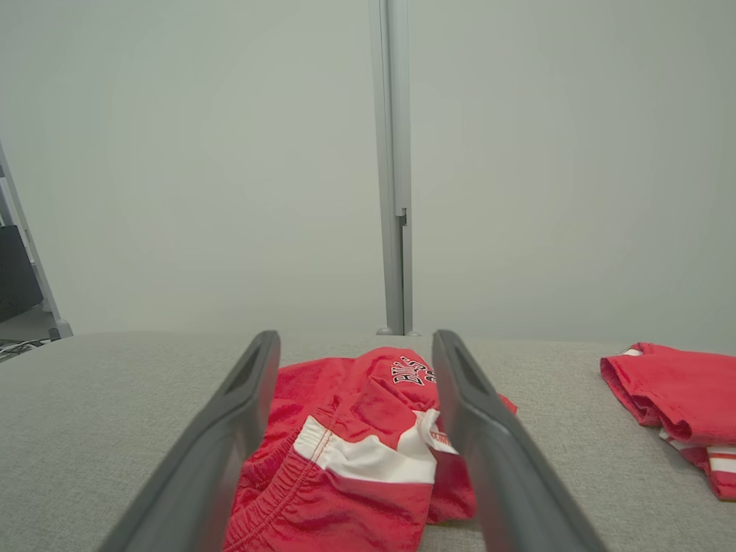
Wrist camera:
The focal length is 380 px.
1. At what distance from the camera does pixel x=554, y=243 appear, in cm? Round it.
Estimated at 73 centimeters.
2. Range to pixel x=243, y=313, in cm? Round it.
Pixel x=243, y=313 sits about 93 centimeters away.
3. Which of pixel x=631, y=372 and pixel x=606, y=272 is at the front, depth-wise?
Pixel x=631, y=372 is nearer.
4. Range to pixel x=169, y=399, in cm? Round it.
37 centimeters.
5. Is pixel x=460, y=113 farther from the camera than pixel x=127, y=359, or is it the other way around?
Pixel x=460, y=113 lies farther out.
